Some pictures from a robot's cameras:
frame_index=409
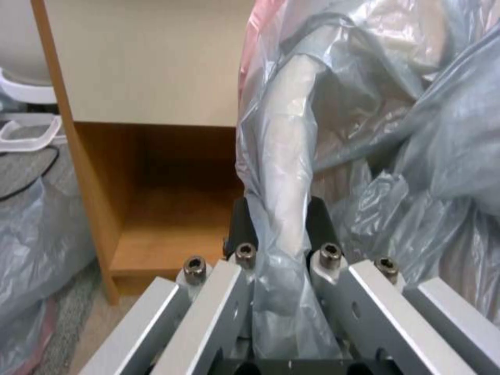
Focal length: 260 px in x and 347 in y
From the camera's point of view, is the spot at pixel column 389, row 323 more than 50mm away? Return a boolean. true
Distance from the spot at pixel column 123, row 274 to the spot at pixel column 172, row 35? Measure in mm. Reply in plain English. Straight-line distance, the spot at pixel column 172, row 35 to the spot at pixel column 123, row 274: 312mm.
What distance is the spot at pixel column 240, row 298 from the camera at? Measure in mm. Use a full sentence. From the lens, the spot at pixel column 240, row 298 is about 83mm away.
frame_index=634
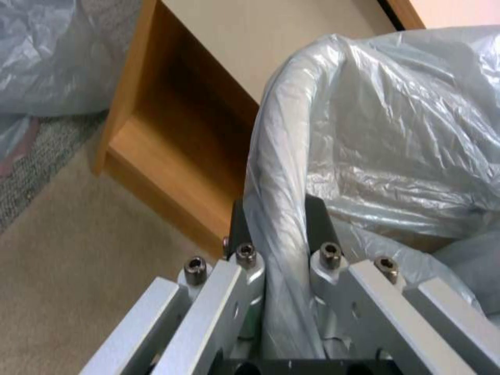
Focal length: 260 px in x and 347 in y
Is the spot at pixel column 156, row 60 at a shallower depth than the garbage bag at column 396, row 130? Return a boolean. false
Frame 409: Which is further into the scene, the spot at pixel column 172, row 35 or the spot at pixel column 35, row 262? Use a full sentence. Measured from the camera, the farther of the spot at pixel column 172, row 35 and the spot at pixel column 35, row 262 is the spot at pixel column 35, row 262.
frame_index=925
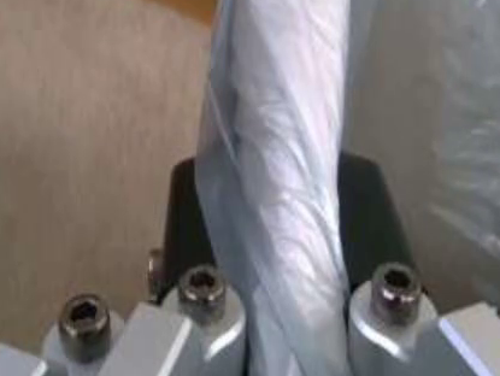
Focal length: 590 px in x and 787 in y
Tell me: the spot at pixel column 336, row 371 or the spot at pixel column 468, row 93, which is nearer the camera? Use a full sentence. Comparing the spot at pixel column 336, row 371 with the spot at pixel column 468, row 93, the nearer to the camera is the spot at pixel column 336, row 371.
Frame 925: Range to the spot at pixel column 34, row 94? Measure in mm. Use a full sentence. The camera is separated from the spot at pixel column 34, row 94 by 411mm.
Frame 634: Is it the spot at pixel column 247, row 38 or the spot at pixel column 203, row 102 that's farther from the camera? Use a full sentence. Between the spot at pixel column 203, row 102 and the spot at pixel column 247, row 38, the one that lies farther from the camera is the spot at pixel column 203, row 102.
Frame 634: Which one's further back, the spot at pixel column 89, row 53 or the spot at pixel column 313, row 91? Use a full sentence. Ranking the spot at pixel column 89, row 53 and the spot at pixel column 313, row 91 by depth, the farther comes out as the spot at pixel column 89, row 53.
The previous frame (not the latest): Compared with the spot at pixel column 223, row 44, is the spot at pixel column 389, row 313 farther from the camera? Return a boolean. false
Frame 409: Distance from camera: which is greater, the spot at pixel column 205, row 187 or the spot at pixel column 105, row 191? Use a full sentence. Of the pair the spot at pixel column 205, row 187 and the spot at pixel column 105, row 191, the one farther out is the spot at pixel column 205, row 187.
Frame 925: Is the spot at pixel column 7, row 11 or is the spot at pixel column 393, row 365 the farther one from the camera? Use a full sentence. Between the spot at pixel column 7, row 11 and the spot at pixel column 393, row 365, the greater distance from the camera belongs to the spot at pixel column 7, row 11.
